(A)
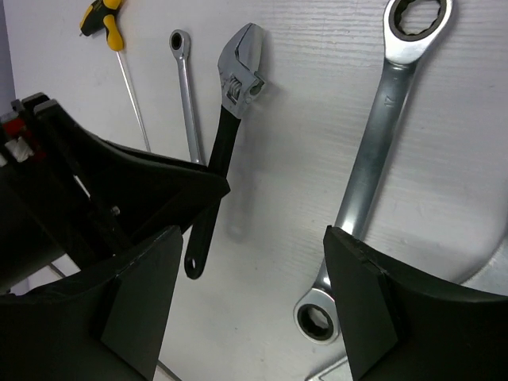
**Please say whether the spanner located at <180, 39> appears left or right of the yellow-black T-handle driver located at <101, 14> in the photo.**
Right.

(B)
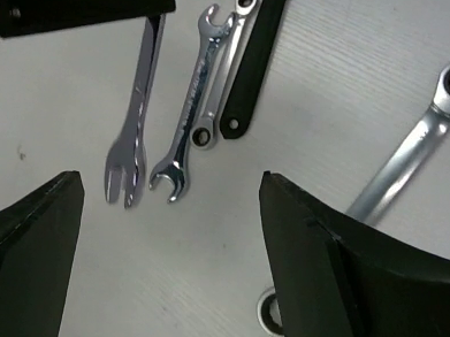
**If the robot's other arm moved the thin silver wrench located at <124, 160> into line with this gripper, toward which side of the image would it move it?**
Right.

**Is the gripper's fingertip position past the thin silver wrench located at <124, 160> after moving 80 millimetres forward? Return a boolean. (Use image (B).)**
False

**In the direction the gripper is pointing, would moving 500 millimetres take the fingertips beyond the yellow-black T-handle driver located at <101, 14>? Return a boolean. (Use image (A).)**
True

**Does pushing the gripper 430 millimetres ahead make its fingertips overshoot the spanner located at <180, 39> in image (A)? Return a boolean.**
True

